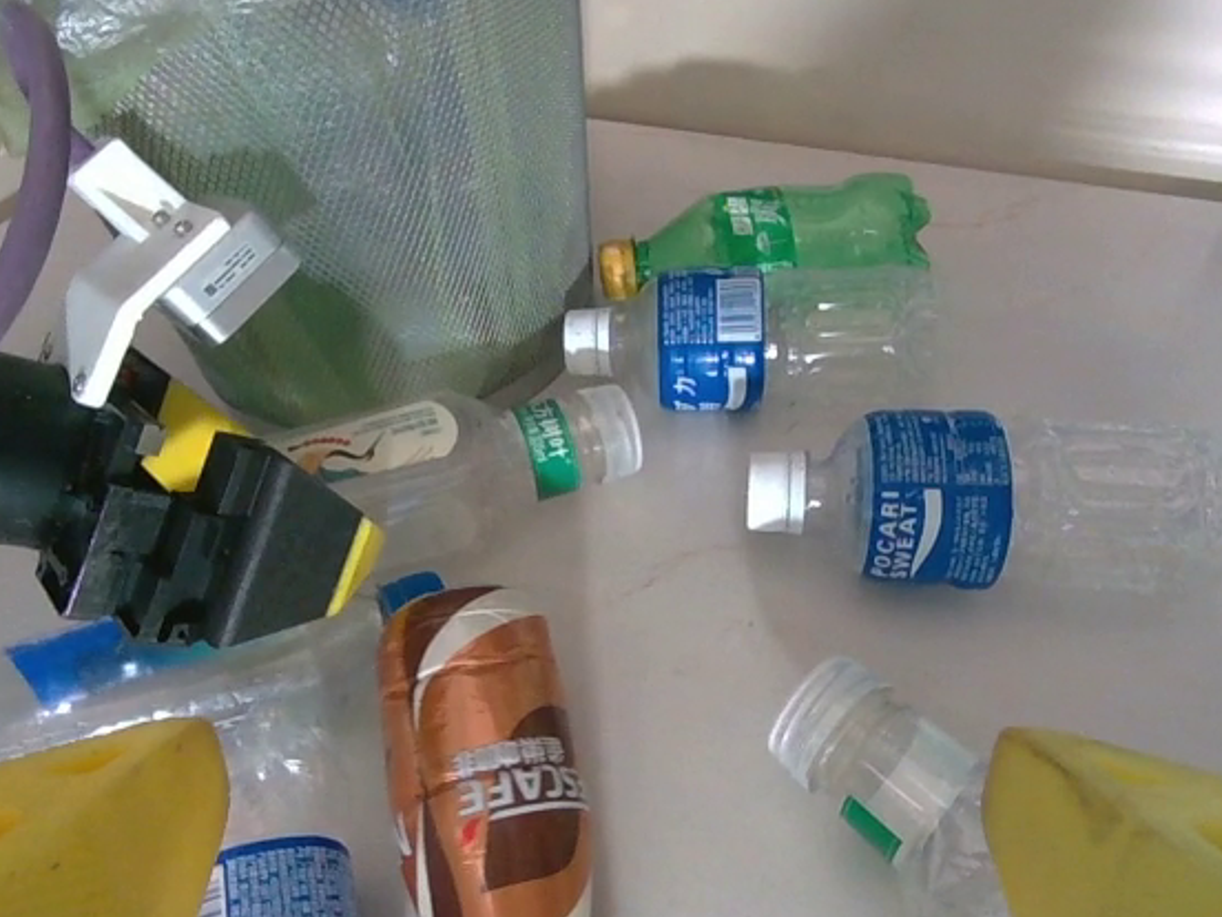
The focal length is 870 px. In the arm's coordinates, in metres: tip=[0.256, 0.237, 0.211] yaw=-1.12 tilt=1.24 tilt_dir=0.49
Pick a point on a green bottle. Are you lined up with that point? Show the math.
Green bottle: at (778, 224)
Going straight down, the gripper lands: below the image
Offset right in the image ≈ 0.066 m
Offset up in the image ≈ 0.322 m
Image right, in the arm's axes = (cos(yaw), sin(yaw)) = (cos(-1.12), sin(-1.12)) = (0.436, -0.900)
Image up, in the arm's axes = (-sin(yaw), cos(yaw)) = (0.900, 0.436)
Move = offset right × image right + offset up × image up = 0.066 × (0.436, -0.900) + 0.322 × (0.900, 0.436) = (0.319, 0.081) m
Target = tip + move = (0.256, 0.237) + (0.319, 0.081) = (0.575, 0.318) m
Distance to move = √(0.319² + 0.081²) = 0.329 m
Lined up (within 0.02 m)? 0.329 ≥ 0.02, so no
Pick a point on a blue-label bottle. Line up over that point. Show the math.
Blue-label bottle: at (744, 339)
Going straight down, the gripper lands: below the image
Offset right in the image ≈ 0.043 m
Offset up in the image ≈ 0.247 m
Image right, in the arm's axes = (cos(yaw), sin(yaw)) = (cos(-1.12), sin(-1.12)) = (0.436, -0.900)
Image up, in the arm's axes = (-sin(yaw), cos(yaw)) = (0.900, 0.436)
Move = offset right × image right + offset up × image up = 0.043 × (0.436, -0.900) + 0.247 × (0.900, 0.436) = (0.241, 0.069) m
Target = tip + move = (0.256, 0.237) + (0.241, 0.069) = (0.497, 0.306) m
Distance to move = √(0.241² + 0.069²) = 0.251 m
Lined up before the move (within 0.02 m)? 0.251 ≥ 0.02, so no
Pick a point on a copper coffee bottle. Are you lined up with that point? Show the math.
Copper coffee bottle: at (490, 789)
Going straight down, the gripper lands: below the image
Offset right in the image ≈ -0.046 m
Offset up in the image ≈ 0.059 m
Image right, in the arm's axes = (cos(yaw), sin(yaw)) = (cos(-1.12), sin(-1.12)) = (0.436, -0.900)
Image up, in the arm's axes = (-sin(yaw), cos(yaw)) = (0.900, 0.436)
Move = offset right × image right + offset up × image up = -0.046 × (0.436, -0.900) + 0.059 × (0.900, 0.436) = (0.033, 0.067) m
Target = tip + move = (0.256, 0.237) + (0.033, 0.067) = (0.289, 0.304) m
Distance to move = √(0.033² + 0.067²) = 0.075 m
Lined up (within 0.02 m)? 0.075 ≥ 0.02, so no
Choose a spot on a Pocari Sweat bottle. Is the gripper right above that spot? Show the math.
Pocari Sweat bottle: at (977, 497)
Going straight down, the gripper lands: below the image
Offset right in the image ≈ 0.110 m
Offset up in the image ≈ 0.152 m
Image right, in the arm's axes = (cos(yaw), sin(yaw)) = (cos(-1.12), sin(-1.12)) = (0.436, -0.900)
Image up, in the arm's axes = (-sin(yaw), cos(yaw)) = (0.900, 0.436)
Move = offset right × image right + offset up × image up = 0.110 × (0.436, -0.900) + 0.152 × (0.900, 0.436) = (0.185, -0.033) m
Target = tip + move = (0.256, 0.237) + (0.185, -0.033) = (0.441, 0.204) m
Distance to move = √(0.185² + (-0.033)²) = 0.188 m
Lined up (within 0.02 m)? 0.188 ≥ 0.02, so no
